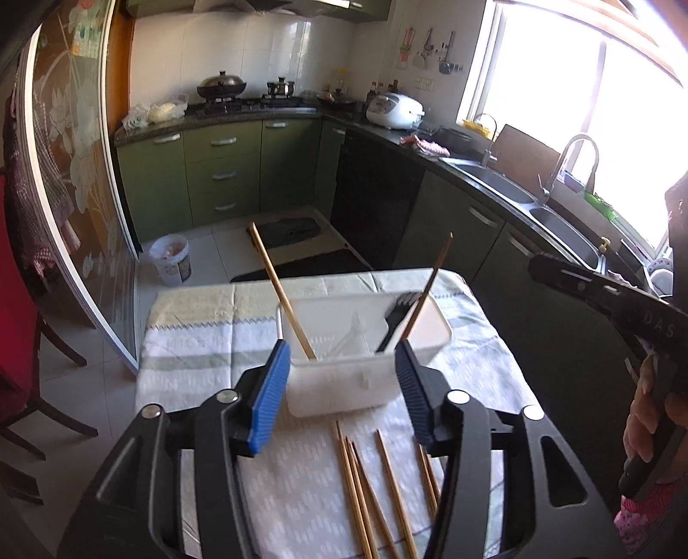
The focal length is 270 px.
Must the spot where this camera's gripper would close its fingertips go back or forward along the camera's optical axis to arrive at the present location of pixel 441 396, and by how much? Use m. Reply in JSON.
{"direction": "back", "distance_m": 0.050}

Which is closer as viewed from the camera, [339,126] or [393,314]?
[393,314]

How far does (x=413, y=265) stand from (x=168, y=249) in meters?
1.327

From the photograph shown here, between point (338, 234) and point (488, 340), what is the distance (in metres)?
1.478

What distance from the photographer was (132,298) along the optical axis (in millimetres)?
1044

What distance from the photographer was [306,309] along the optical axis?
0.736 ft

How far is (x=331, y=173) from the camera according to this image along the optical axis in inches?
61.25

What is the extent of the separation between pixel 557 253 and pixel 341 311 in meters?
0.764

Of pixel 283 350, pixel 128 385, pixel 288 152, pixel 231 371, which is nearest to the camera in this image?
pixel 283 350

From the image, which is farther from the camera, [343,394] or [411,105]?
[411,105]

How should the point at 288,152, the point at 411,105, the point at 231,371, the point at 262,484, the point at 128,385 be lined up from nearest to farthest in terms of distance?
1. the point at 262,484
2. the point at 231,371
3. the point at 128,385
4. the point at 411,105
5. the point at 288,152

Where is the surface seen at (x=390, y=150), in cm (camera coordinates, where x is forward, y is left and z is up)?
(108.7, -22.0, 59.7)

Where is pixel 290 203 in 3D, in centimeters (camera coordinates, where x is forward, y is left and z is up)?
(181.6, 37.1, 55.9)

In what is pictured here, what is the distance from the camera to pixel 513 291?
78.1 cm

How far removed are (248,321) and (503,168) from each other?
1.339m

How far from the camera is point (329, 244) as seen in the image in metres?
1.716

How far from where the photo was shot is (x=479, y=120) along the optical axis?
1.193 m

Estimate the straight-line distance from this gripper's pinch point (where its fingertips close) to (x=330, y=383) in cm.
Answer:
9.5

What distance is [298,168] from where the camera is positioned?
1636 mm

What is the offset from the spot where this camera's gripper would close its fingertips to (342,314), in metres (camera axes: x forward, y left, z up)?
(0.106, 0.000, 0.005)

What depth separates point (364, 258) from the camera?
5.069 ft

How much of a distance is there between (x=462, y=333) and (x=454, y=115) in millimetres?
1450

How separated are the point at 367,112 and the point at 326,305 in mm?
1470

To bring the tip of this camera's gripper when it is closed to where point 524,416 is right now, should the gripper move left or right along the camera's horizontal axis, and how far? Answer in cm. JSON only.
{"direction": "right", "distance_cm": 5.9}

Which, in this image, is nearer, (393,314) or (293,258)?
(393,314)

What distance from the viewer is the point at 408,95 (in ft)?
4.727

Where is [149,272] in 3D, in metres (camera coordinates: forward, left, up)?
(1.277, 1.144, 0.053)
